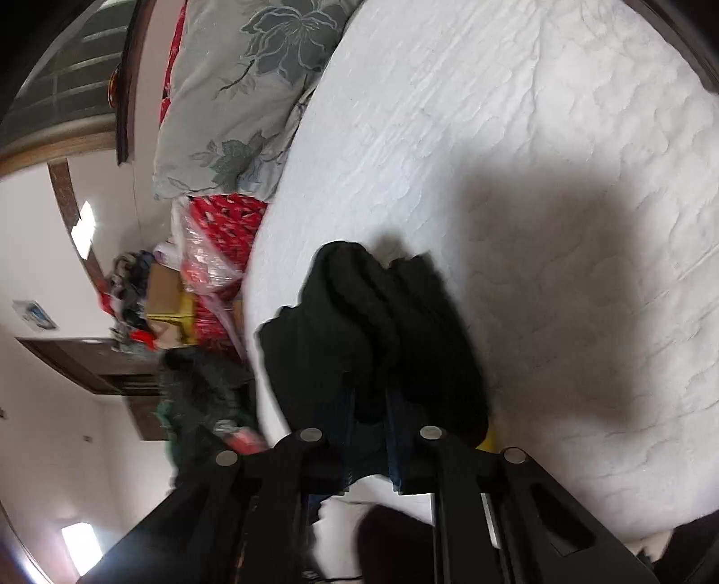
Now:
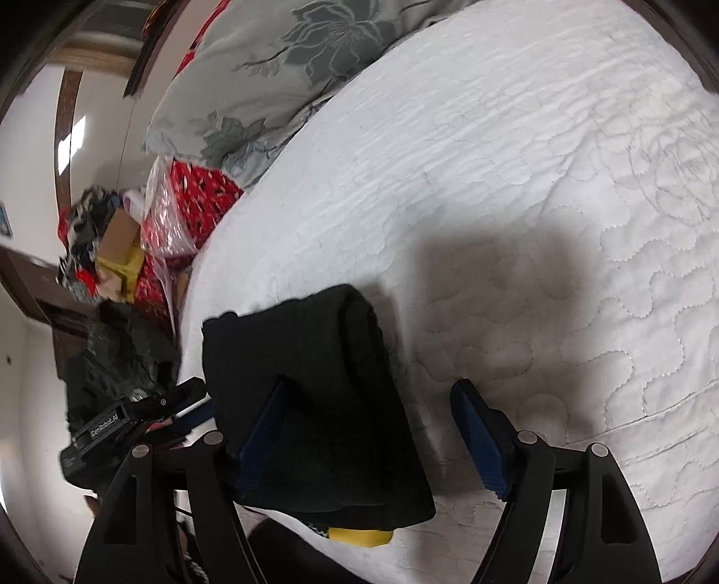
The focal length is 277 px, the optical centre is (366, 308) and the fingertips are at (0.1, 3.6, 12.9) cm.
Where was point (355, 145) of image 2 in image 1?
[352, 116]
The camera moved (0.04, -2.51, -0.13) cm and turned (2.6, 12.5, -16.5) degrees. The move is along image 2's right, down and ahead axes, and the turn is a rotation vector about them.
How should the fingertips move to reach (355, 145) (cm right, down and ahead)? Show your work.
Same point in image 1: (352, 116)
Lens distortion: too large to triangulate
Estimated depth ≈ 21.7 cm
Right of the camera ≈ -1.0 cm
Down from the camera ≈ -14.7 cm
Offset = (right, down, depth) − fingertips = (-1.0, -14.7, 21.7) − (0.1, 3.6, 12.9) = (-1.1, -18.3, 8.8) cm
Would the fingertips close on that exact spot? no
